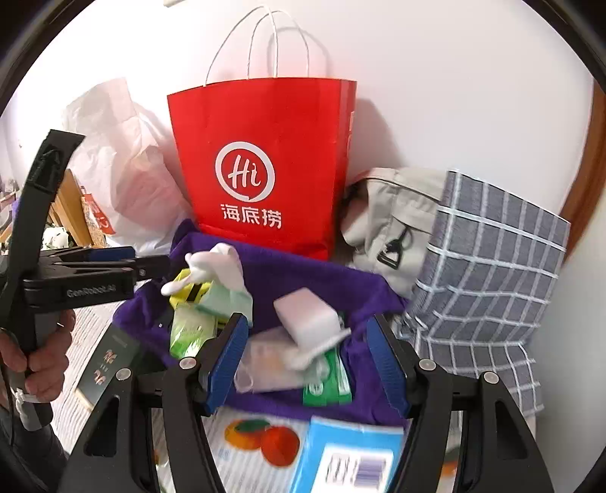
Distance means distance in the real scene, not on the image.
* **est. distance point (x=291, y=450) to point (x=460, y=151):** 18.5 inches.
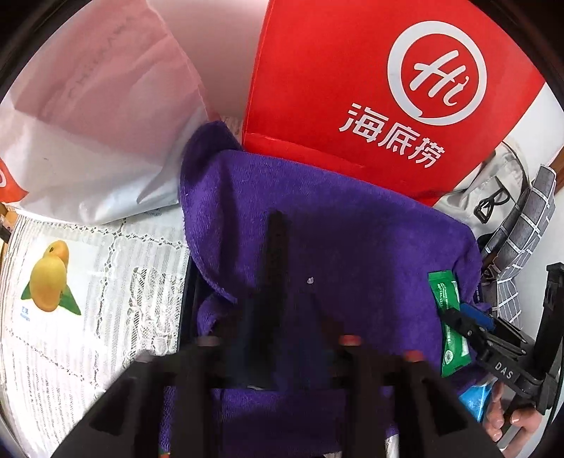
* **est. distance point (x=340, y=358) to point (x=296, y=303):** 3.3 inches.
